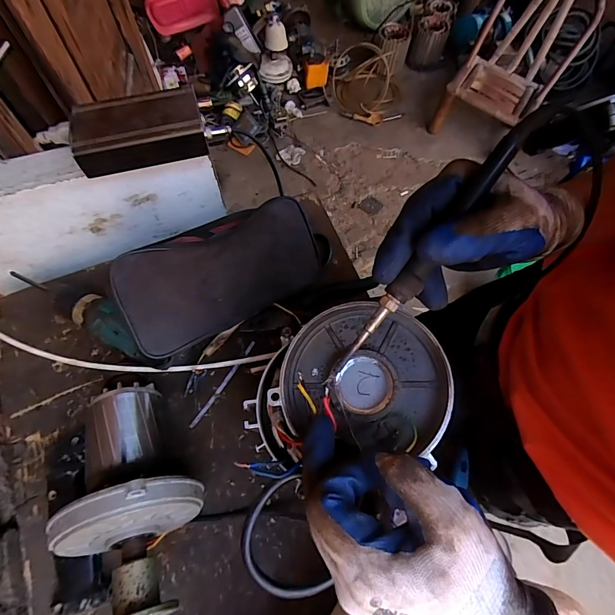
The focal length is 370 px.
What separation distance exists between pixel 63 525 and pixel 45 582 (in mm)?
158

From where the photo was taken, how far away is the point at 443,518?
0.182 metres

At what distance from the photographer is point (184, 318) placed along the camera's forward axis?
394mm

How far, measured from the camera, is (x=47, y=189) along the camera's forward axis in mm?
436

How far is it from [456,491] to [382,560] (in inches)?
2.00

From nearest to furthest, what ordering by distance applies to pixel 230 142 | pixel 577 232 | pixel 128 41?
pixel 577 232 → pixel 128 41 → pixel 230 142

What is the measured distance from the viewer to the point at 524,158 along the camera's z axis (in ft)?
5.293

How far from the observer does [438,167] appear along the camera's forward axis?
1.584 m

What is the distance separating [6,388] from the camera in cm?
45.1

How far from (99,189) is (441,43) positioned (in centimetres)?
185.8

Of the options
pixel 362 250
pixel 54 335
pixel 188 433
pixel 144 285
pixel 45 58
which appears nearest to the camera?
pixel 144 285

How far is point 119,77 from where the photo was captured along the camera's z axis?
940 mm

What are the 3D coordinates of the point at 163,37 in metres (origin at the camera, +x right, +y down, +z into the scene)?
(-0.640, -1.199, 1.629)

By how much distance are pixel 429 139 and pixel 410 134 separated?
86 millimetres

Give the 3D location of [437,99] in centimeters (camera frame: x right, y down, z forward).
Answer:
(59.9, -95.8, 168.8)

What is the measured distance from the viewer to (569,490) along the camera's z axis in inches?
11.79

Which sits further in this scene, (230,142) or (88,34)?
(230,142)

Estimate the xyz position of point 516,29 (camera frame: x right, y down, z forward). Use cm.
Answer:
(81.1, -107.7, 142.5)

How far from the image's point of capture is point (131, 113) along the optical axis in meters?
0.429

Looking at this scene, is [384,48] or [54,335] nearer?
[54,335]

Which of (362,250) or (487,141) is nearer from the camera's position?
(362,250)

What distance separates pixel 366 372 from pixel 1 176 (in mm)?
476

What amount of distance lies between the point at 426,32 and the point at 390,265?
76.57 inches
